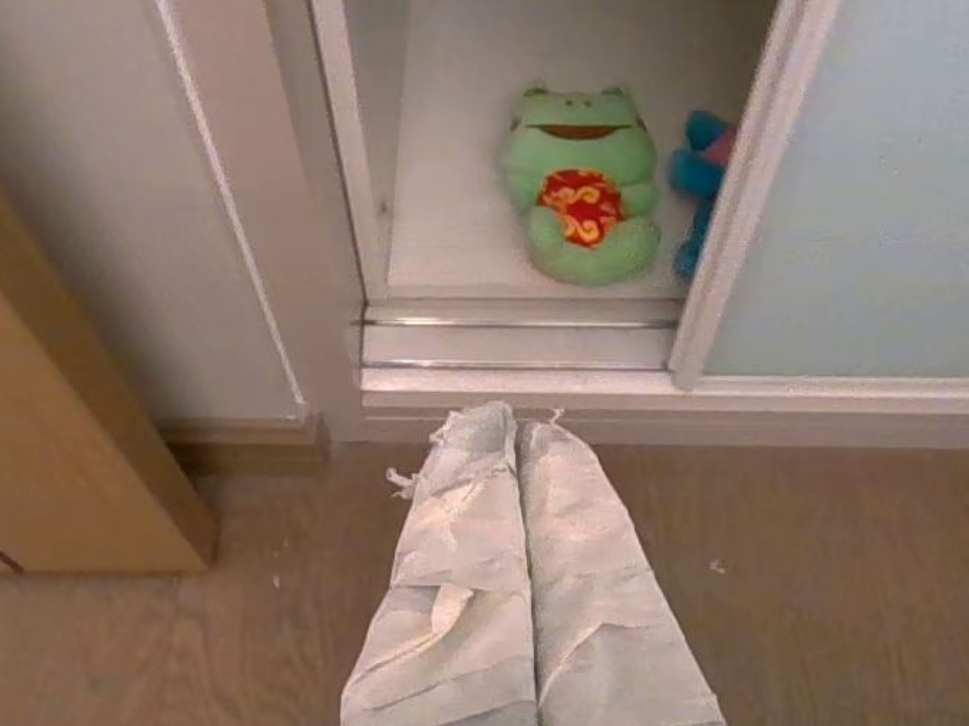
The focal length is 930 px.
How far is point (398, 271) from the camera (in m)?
0.810
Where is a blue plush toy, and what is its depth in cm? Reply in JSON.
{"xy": [695, 170], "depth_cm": 77.2}
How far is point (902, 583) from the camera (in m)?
0.750
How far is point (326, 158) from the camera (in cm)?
61.4
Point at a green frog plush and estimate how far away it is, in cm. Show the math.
Location: (580, 145)
Edges: (577, 92), (584, 284)
Apparent span = sqrt((584 - 577)**2 + (284 - 92)**2) = 192 px
Real span ~ 16.2 cm
Depth = focal length * real span / apparent span = 930 * 16.2 / 192 = 78.5 cm
